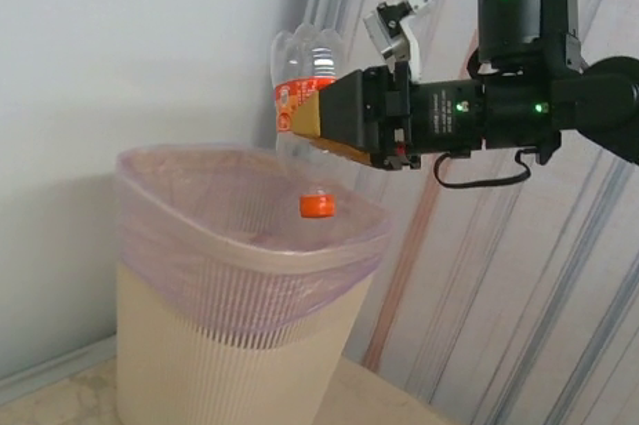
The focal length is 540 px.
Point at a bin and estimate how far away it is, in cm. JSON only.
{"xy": [242, 290], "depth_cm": 43.7}
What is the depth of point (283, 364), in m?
0.49
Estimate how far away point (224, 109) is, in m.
0.83
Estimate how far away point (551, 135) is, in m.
0.41
